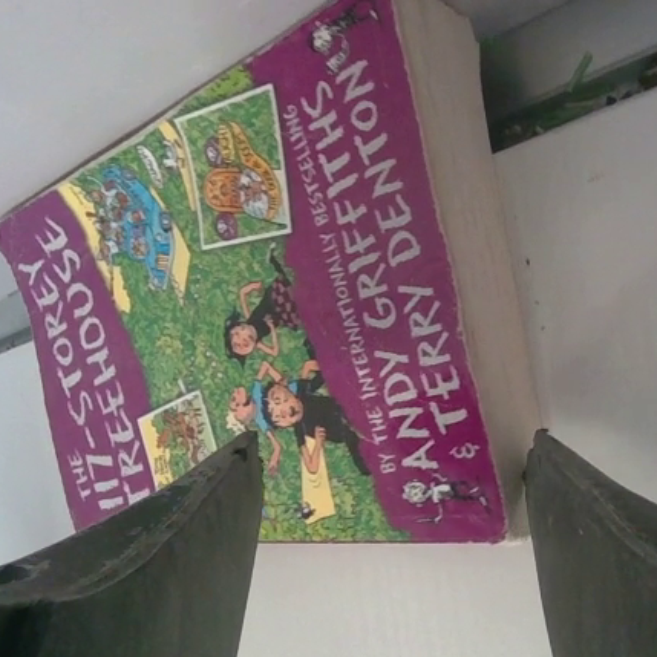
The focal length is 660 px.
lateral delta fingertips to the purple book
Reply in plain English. Close to 0.046 m to the left.
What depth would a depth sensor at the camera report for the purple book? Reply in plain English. Maybe 0.183 m.
